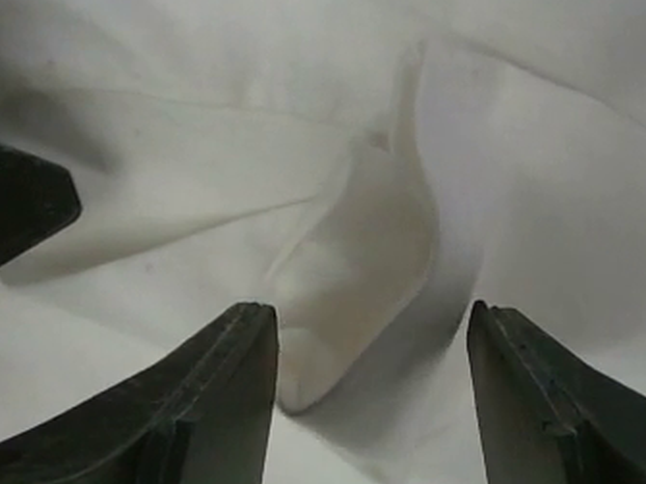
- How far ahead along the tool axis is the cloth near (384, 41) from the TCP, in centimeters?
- 5.1 cm.
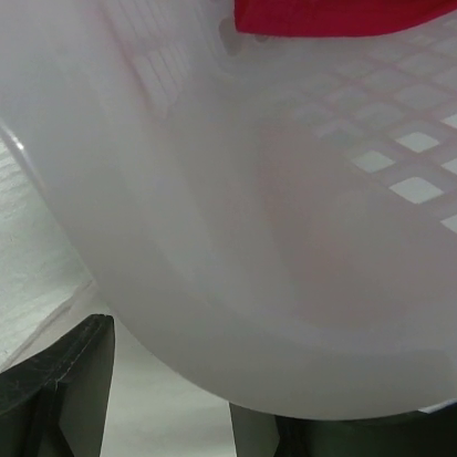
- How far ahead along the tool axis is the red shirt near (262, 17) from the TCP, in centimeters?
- 5.4 cm.
